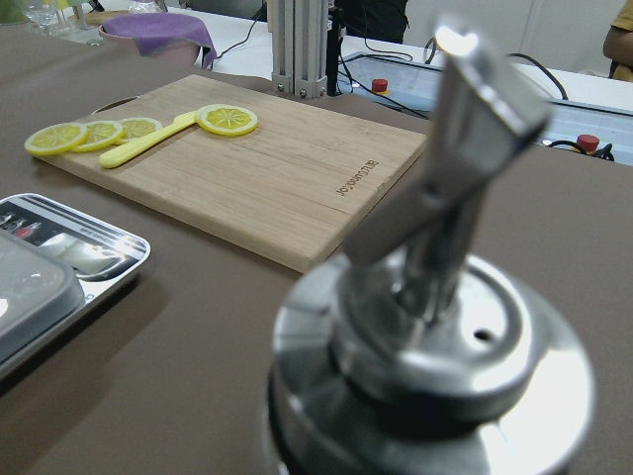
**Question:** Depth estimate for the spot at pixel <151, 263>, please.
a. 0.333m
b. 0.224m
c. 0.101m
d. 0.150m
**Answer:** a

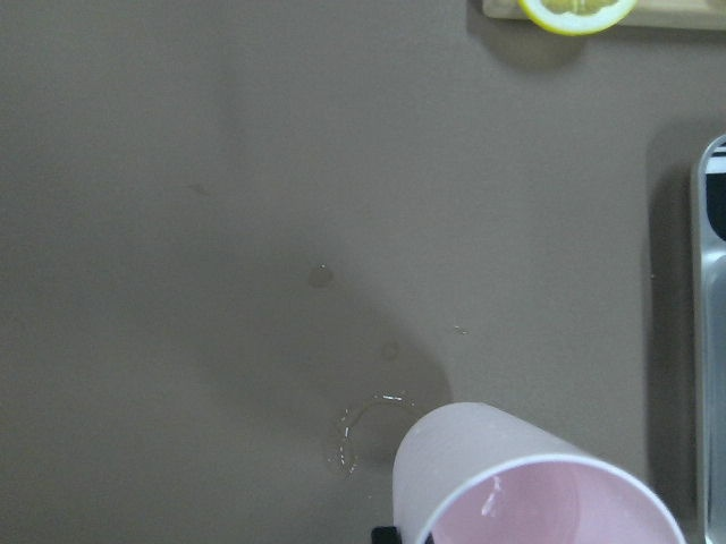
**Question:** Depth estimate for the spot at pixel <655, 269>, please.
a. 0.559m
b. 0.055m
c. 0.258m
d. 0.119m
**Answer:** c

